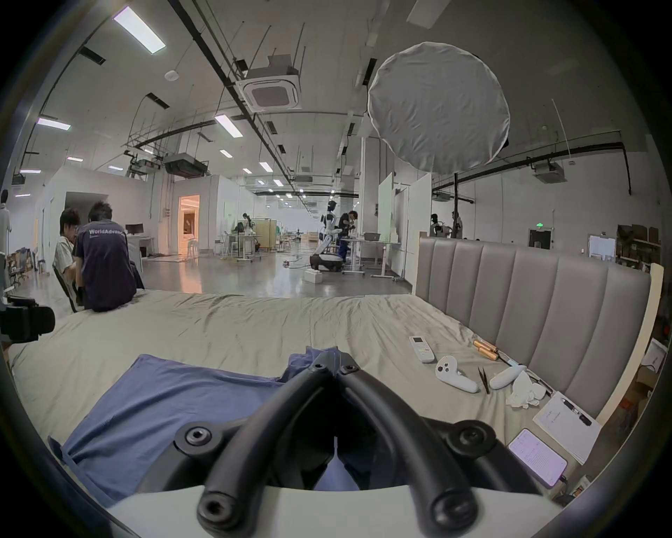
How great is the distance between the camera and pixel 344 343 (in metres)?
0.61

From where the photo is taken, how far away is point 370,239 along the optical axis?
13.076 ft

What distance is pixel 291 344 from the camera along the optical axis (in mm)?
586

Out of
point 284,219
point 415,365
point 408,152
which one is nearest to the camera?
point 415,365

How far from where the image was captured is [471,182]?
672.5 cm

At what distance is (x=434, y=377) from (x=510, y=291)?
0.37 metres

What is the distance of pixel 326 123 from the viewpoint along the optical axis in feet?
18.16

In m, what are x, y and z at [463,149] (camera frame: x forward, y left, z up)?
(0.849, -0.727, 0.683)

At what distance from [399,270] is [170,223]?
25.435 feet

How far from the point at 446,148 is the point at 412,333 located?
3.403 feet

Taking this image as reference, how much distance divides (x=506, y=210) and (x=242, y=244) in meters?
9.14

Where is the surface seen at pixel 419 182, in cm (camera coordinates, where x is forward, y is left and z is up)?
(277.0, -131.5, 137.1)

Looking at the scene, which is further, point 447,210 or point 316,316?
point 447,210

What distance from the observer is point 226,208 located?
6436 millimetres

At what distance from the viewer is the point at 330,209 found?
4257mm

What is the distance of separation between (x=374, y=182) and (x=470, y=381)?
6.12 meters

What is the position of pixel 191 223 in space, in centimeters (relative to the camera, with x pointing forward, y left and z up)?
(595.4, 535.4, 167.2)

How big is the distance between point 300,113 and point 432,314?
7.03 meters

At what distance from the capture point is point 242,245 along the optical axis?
583.4 cm

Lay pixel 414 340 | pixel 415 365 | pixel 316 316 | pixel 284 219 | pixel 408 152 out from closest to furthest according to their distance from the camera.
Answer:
1. pixel 415 365
2. pixel 414 340
3. pixel 316 316
4. pixel 408 152
5. pixel 284 219

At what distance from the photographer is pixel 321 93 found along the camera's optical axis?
4.04 metres

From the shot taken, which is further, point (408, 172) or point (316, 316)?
point (408, 172)

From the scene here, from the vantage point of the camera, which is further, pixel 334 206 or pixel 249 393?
pixel 334 206
